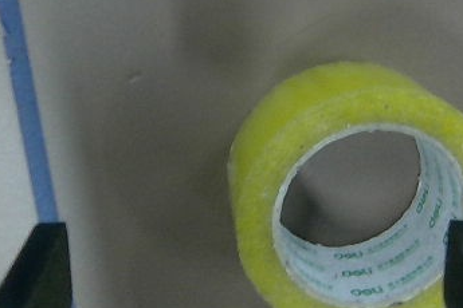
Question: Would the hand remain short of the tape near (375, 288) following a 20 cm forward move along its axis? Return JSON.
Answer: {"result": false}

